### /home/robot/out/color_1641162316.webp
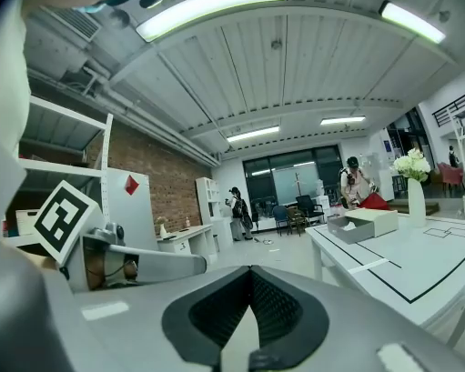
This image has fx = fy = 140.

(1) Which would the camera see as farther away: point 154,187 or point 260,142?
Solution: Point 260,142
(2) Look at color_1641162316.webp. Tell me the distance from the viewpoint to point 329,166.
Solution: 3.69 m
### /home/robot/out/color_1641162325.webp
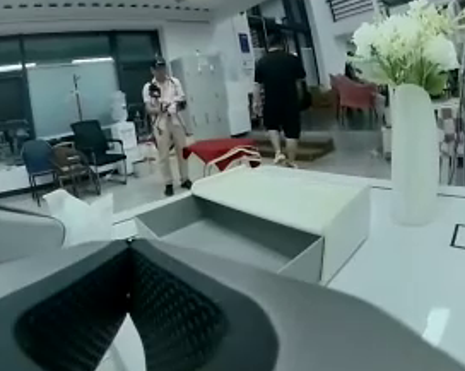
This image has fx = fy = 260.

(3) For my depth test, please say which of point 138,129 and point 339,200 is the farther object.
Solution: Point 138,129
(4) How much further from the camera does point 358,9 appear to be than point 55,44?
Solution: 0.96 m
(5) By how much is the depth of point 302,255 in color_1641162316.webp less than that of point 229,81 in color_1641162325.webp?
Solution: 2.61 m
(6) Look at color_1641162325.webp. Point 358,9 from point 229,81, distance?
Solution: 2.53 m
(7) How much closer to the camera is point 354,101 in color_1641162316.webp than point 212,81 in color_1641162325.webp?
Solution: 2.20 m
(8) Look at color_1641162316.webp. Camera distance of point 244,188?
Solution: 4.23 m
